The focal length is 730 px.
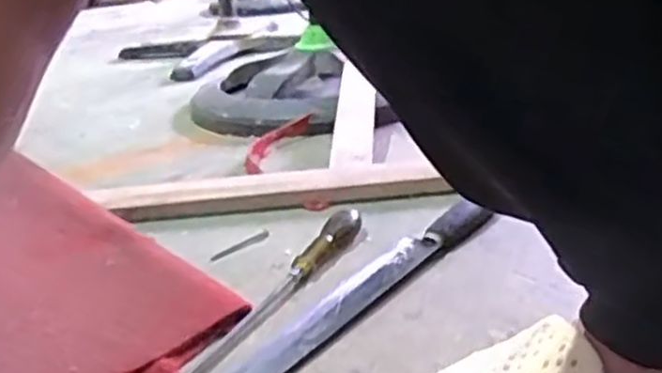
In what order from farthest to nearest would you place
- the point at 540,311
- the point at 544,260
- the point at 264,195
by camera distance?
the point at 264,195 → the point at 544,260 → the point at 540,311

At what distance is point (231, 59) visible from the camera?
65.65 inches

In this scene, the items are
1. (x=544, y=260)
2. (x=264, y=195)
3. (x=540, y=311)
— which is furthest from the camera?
(x=264, y=195)

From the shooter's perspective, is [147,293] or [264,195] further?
[264,195]

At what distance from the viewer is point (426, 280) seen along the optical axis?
66.9 centimetres

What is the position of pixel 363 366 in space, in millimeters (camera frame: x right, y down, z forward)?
(28, 135, 568)

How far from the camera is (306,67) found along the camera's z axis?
1200 mm

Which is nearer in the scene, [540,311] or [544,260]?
[540,311]

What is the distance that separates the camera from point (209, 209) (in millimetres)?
877

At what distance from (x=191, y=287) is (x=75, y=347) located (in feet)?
0.357

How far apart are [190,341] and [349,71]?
0.561 m

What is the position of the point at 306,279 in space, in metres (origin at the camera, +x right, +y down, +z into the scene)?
(-0.019, 0.085, 0.700)

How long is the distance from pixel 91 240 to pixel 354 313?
0.756 ft

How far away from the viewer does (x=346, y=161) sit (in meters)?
0.901

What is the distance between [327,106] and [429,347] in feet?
1.966

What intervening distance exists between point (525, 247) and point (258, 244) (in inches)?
10.90

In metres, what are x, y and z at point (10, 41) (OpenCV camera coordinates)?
(-0.100, -0.047, 0.246)

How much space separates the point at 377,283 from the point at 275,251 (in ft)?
0.476

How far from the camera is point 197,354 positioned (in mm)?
607

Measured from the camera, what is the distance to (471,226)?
0.730m

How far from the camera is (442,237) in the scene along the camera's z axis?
712 mm

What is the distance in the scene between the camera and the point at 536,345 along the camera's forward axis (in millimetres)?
455
